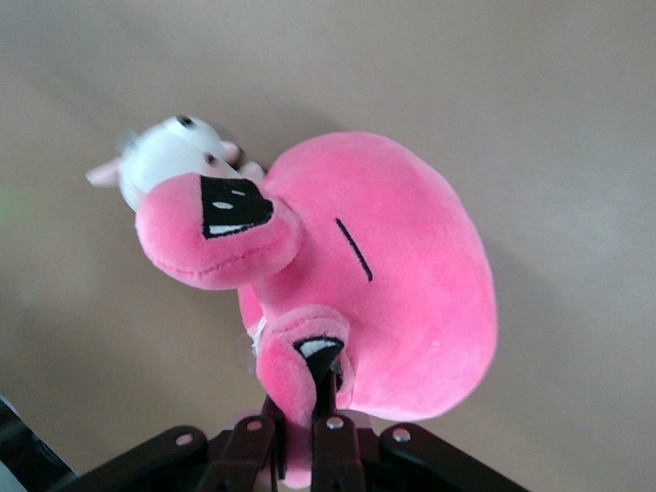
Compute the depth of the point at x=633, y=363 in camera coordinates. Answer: ~43.3 cm.
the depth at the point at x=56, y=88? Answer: ~57.8 cm.
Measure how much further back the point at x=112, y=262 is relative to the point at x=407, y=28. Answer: ~17.4 cm.
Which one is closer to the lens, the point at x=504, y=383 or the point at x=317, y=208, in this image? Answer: The point at x=317, y=208.
